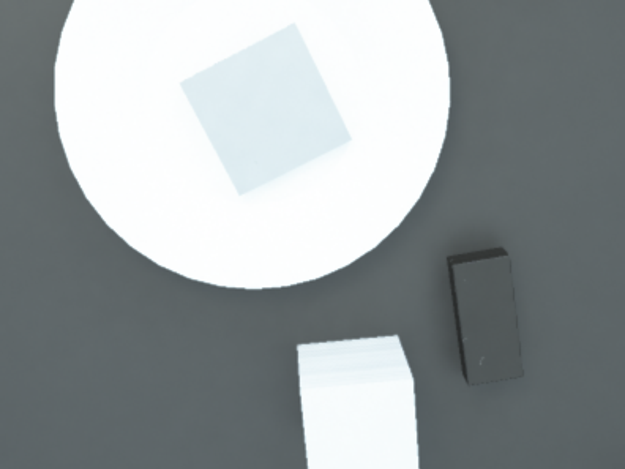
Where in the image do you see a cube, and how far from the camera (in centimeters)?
[357,412], 40.1 centimeters

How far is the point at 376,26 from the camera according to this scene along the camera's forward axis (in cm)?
39.5

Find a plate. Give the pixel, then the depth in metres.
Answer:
(212, 11), 0.396 metres

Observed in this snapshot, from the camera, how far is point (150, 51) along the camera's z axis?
39.9cm

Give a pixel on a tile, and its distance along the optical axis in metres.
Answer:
(265, 109), 0.404 metres

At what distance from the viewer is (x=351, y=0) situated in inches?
15.45

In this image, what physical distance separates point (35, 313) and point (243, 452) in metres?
0.133

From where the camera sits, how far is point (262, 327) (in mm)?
444

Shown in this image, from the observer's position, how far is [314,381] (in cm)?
40.4

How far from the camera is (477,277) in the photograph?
42.5cm

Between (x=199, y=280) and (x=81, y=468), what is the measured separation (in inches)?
5.22

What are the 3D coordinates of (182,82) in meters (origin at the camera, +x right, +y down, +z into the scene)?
(-0.061, -0.071, 0.399)

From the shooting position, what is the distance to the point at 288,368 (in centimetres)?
45.0

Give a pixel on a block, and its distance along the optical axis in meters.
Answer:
(485, 316), 0.431 meters

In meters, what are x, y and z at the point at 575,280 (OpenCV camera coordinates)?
(0.134, 0.023, 0.444)

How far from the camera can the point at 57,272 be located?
43.1cm
